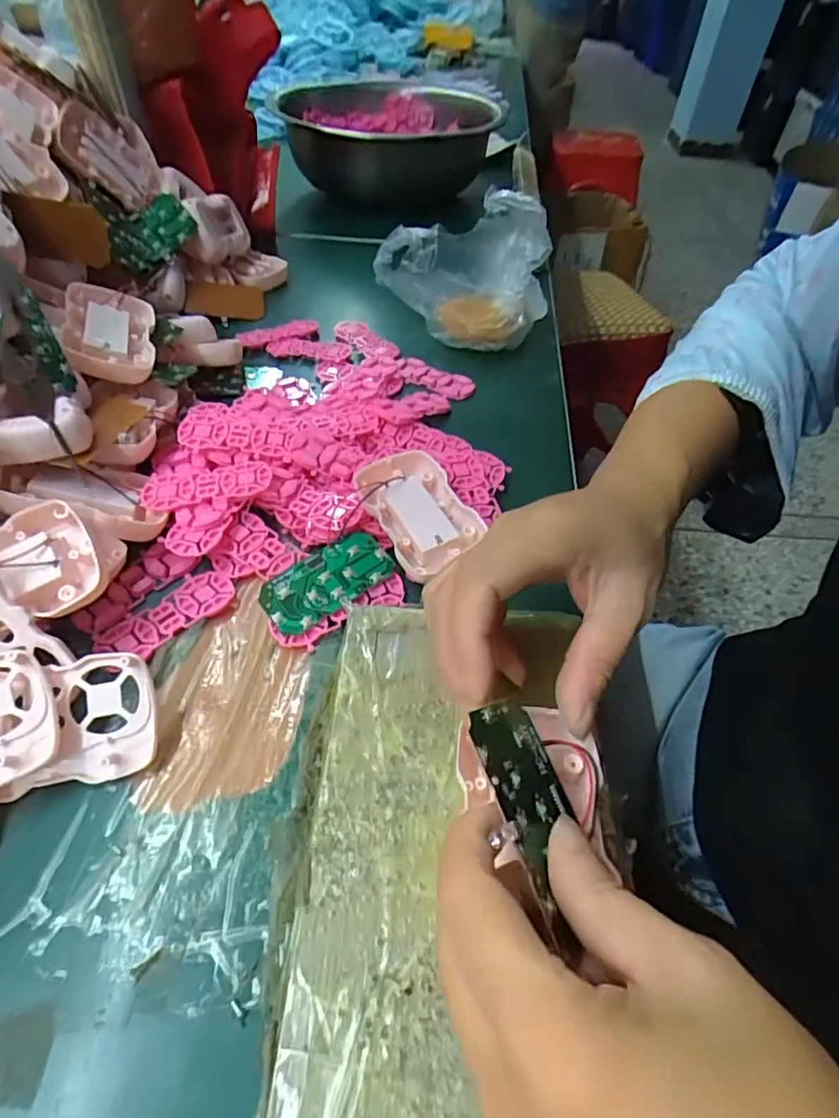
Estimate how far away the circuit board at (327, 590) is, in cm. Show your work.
Endpoints: (269, 619), (382, 547)
True size ≈ 7.6 cm
Apparent size = √((382 - 269)² + (619 - 547)²) = 134 px
Focal length ≈ 550 px
Distance = focal length · true size / apparent size = 550 · 7.6 / 134 = 31.2 cm
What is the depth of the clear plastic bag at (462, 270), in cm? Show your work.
Endpoints: (375, 257), (549, 257)
True size ≈ 15.3 cm
Apparent size = 549 - 375 = 174 px
Distance = focal length · true size / apparent size = 550 · 15.3 / 174 = 48.4 cm
